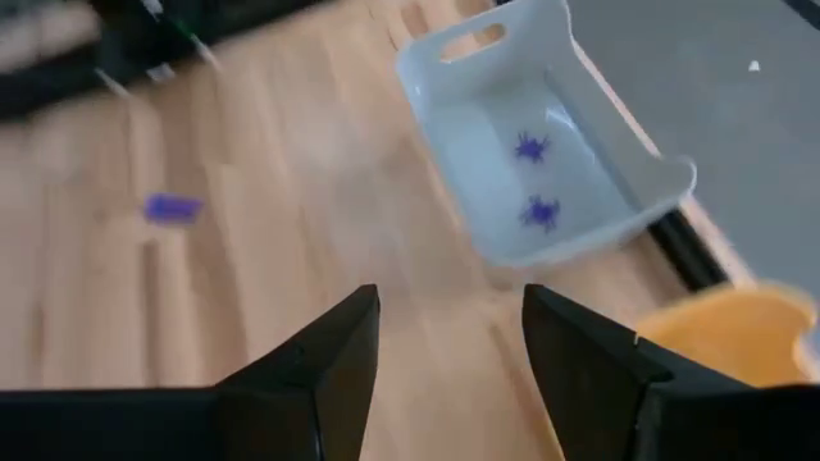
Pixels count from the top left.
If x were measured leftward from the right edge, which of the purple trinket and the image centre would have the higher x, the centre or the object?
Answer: The object.
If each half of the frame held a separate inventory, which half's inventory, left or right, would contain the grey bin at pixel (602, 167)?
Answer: Right.
